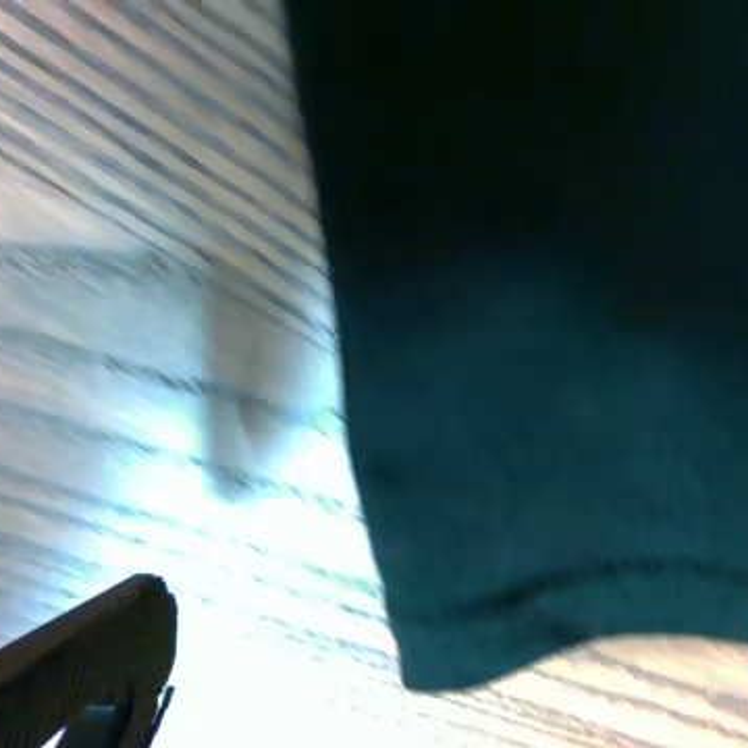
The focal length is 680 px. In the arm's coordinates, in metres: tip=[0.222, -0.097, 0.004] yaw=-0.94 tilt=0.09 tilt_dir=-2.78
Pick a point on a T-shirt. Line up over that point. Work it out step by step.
T-shirt: at (676, 312)
Spot straight below the gripper: (466, 542)
Error right in the picture: about 0.027 m
Error up in the picture: about 0.040 m
Picture right, in the arm's axes = (cos(yaw), sin(yaw)) = (cos(-0.94), sin(-0.94)) = (0.590, -0.808)
Picture up, in the arm's axes = (-sin(yaw), cos(yaw)) = (0.808, 0.590)
Move = error right * picture right + error up * picture up = 0.027 * (0.590, -0.808) + 0.040 * (0.808, 0.590) = (0.048, 0.002) m
Target = tip + move = (0.222, -0.097) + (0.048, 0.002) = (0.270, -0.095) m
Length of the move = sqrt(0.048^2 + 0.002^2) = 0.048 m
Lined up to begin with (within 0.02 m)? 0.048 >= 0.02, so no
